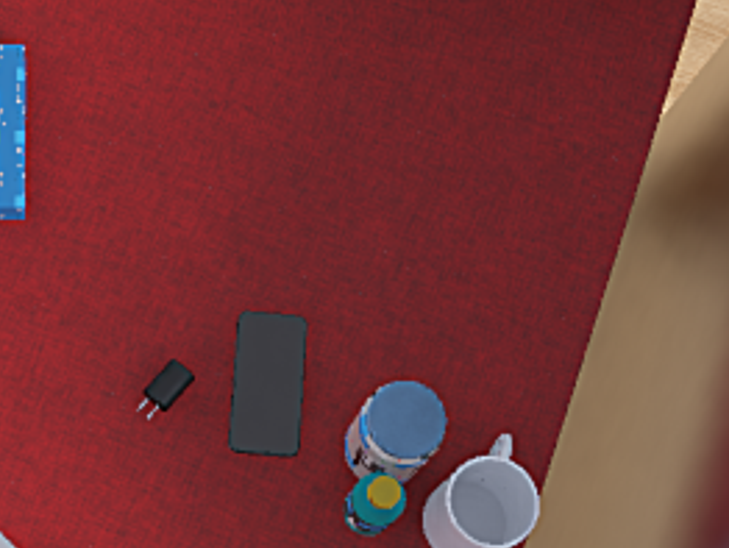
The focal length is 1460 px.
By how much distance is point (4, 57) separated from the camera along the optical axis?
1.541 m

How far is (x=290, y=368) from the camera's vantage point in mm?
1506

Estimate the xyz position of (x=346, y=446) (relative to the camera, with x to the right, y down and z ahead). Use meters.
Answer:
(-0.018, 0.174, 1.477)

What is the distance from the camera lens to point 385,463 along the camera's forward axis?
54.66 inches

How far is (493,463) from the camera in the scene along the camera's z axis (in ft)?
4.629

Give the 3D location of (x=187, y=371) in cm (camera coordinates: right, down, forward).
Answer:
(-17.8, 9.9, 147.0)

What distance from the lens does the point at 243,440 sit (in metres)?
1.474

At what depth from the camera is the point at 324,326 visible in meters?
1.536

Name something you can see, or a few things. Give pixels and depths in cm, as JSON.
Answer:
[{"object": "jar", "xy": [396, 432], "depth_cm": 136.6}, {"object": "phone", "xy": [268, 385], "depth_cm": 149.7}]

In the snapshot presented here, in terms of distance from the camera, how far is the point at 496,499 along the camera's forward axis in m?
1.500

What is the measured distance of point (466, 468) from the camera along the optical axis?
141.6 cm
